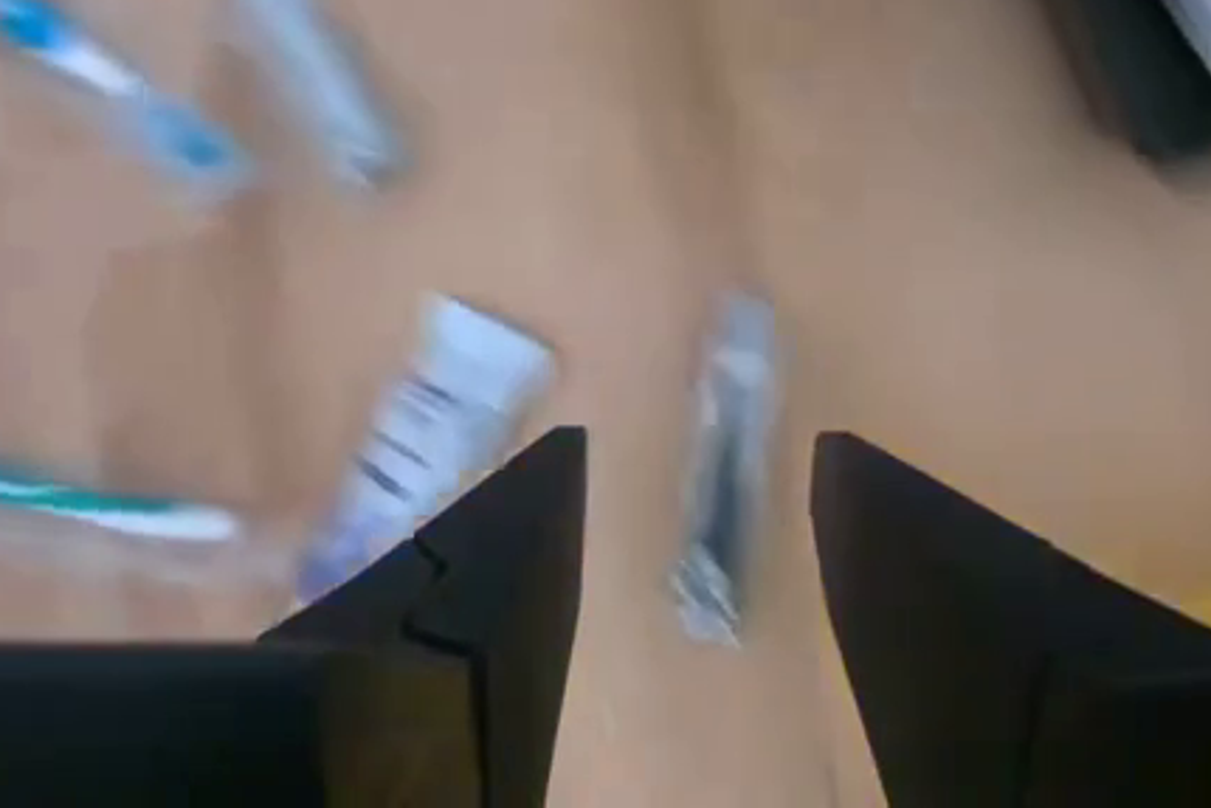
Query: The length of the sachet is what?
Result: Around 8.3 cm, longest side.
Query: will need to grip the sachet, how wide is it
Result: 1.8 cm wide.
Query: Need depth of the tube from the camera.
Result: Around 21.9 cm.
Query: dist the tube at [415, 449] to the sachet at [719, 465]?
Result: It's about 7.3 cm.
